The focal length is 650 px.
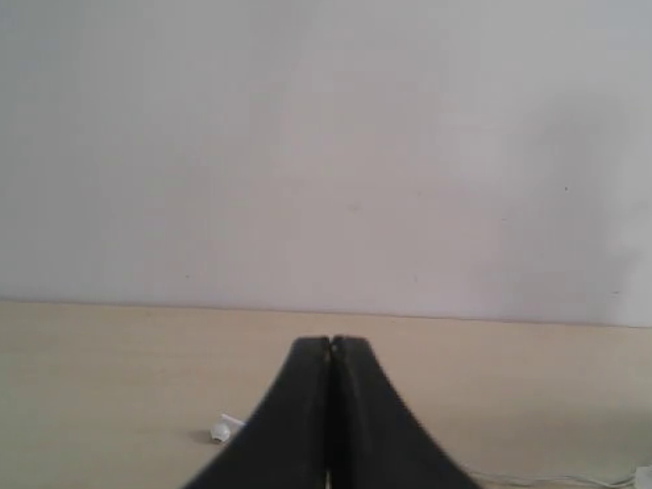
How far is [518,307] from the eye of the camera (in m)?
0.761

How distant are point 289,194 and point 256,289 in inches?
4.40

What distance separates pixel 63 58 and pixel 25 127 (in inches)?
2.93

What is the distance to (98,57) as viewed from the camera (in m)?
0.588

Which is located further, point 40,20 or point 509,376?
point 509,376

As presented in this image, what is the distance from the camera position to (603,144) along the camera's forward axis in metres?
0.700

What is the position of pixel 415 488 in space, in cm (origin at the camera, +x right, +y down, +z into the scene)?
(1.0, 2.6, 7.2)

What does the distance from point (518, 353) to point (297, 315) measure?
0.774ft

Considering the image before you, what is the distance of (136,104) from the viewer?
609 millimetres

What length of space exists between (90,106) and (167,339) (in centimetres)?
23.1

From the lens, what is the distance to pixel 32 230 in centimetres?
64.1

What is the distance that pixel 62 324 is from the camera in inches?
24.91

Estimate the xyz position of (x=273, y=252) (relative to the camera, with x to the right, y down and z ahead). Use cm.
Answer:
(-5.6, 0.8, 68.5)

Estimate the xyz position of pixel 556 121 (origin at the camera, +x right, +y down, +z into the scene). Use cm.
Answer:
(24.4, -13.0, 68.1)

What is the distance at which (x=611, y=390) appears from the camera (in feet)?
2.085

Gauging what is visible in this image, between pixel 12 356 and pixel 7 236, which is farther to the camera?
pixel 7 236

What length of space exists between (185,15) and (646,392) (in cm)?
56.4

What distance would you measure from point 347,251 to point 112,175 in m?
0.251

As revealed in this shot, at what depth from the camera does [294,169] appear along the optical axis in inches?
25.75

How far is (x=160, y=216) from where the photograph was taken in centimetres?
65.3

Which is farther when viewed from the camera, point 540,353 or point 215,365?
point 540,353
